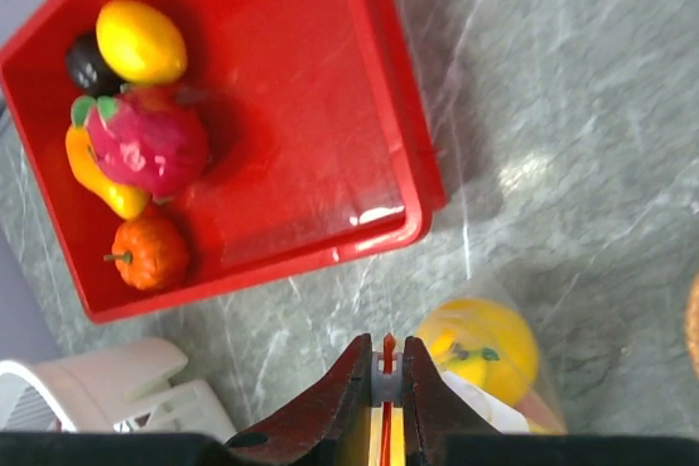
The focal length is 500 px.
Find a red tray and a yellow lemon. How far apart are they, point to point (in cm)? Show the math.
Red tray: at (322, 179), depth ≈ 43.2 cm
Yellow lemon: at (141, 44), depth ≈ 42.7 cm
Offset across the image ≈ 19.6 cm
Depth offset = 43.2 - 42.7 = 0.5 cm
Straight-line distance = sqrt(offset across the image^2 + depth offset^2) = sqrt(19.6^2 + 0.5^2) = 19.6 cm
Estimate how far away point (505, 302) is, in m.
0.383
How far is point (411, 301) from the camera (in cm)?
42.4
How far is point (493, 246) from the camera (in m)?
0.376
